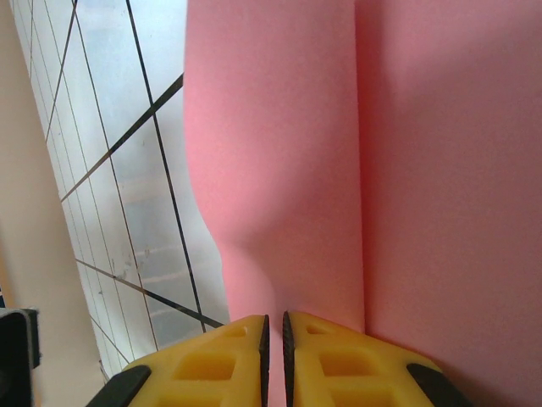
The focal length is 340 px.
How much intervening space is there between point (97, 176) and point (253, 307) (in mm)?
226

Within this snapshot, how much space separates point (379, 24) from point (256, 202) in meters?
0.055

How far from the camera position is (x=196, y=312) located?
16.3 centimetres

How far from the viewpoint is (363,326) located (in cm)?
8.0

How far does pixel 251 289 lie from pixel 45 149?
2.030ft

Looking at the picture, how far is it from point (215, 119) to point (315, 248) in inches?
2.01

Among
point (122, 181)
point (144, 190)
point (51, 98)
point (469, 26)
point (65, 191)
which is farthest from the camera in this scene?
point (65, 191)

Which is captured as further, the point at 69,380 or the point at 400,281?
the point at 69,380

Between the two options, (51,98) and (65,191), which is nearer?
(51,98)

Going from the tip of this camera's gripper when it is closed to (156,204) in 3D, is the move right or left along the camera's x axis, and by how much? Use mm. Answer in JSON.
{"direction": "left", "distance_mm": 63}

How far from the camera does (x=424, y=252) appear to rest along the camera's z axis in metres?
0.063

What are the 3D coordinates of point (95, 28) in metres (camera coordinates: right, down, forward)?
(-0.105, -0.107, 0.198)

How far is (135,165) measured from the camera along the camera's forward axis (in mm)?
192

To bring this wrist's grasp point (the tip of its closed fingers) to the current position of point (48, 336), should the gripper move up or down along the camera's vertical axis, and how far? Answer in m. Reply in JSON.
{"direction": "down", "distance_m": 0.187}

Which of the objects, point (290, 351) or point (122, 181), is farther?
point (122, 181)

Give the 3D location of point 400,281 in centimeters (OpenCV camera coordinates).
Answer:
(2.7, 1.5, 6.8)

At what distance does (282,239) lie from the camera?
0.307ft

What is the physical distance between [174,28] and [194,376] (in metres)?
0.114

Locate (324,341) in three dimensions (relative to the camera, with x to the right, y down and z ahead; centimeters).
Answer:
(1.2, 2.9, 7.2)

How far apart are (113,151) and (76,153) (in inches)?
6.00

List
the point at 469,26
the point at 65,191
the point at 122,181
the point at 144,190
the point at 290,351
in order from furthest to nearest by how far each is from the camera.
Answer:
the point at 65,191, the point at 122,181, the point at 144,190, the point at 290,351, the point at 469,26

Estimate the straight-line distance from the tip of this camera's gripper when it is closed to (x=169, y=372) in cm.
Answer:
3.8

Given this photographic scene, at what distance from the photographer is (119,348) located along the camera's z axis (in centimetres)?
38.8

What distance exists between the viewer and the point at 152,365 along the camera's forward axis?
0.208 ft

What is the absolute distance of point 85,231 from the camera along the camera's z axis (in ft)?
1.323

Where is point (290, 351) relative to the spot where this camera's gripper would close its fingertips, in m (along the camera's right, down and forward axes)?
(0.002, -0.003, -0.019)

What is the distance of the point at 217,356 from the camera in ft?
0.226
